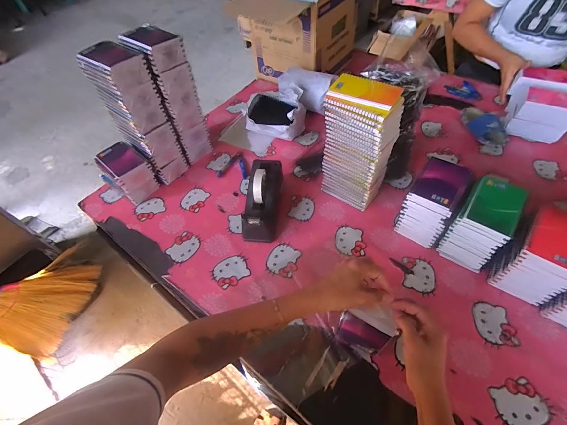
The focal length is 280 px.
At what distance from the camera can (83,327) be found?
1.548 metres

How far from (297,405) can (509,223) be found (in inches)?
19.99

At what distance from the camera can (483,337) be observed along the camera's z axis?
0.543 metres

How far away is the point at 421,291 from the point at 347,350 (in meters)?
0.205

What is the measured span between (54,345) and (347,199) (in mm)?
1616

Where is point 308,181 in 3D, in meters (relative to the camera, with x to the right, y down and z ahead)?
(0.072, -0.092, 0.821)

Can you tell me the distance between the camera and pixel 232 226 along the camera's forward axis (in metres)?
0.738

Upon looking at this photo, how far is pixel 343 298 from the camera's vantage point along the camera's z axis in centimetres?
41.8

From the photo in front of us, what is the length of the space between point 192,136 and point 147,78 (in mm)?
209

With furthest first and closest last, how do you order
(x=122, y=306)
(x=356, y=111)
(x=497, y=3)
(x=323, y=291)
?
1. (x=122, y=306)
2. (x=497, y=3)
3. (x=356, y=111)
4. (x=323, y=291)

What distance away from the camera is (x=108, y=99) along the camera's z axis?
26.73 inches

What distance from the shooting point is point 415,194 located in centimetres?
58.8

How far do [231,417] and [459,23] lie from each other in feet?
5.969

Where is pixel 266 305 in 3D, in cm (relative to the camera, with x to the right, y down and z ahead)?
(-2.5, 13.6, 41.1)

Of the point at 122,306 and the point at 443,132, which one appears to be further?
the point at 122,306

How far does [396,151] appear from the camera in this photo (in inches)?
28.60

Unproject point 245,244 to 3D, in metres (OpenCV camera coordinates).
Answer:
(-0.094, 0.078, 0.694)

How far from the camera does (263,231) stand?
67.8 cm

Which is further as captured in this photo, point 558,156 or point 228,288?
point 558,156

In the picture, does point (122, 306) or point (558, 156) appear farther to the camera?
point (122, 306)

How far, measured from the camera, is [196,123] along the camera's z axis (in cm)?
83.3

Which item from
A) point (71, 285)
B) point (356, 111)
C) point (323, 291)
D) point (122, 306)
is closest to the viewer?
point (323, 291)

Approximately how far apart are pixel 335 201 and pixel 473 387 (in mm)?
476
